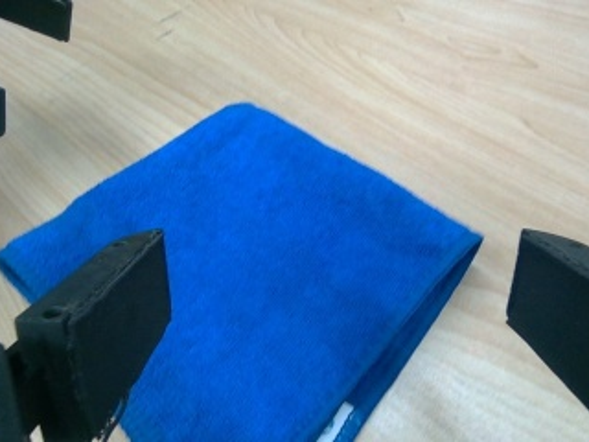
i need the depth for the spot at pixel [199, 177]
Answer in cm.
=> 19.6 cm
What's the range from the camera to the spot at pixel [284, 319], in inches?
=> 6.2 in
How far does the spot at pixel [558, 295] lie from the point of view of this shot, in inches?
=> 3.1 in
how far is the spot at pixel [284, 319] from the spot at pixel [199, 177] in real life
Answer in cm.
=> 8.2 cm
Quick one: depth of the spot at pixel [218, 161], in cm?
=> 20.1 cm
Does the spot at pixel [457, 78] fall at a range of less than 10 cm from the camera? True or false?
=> false
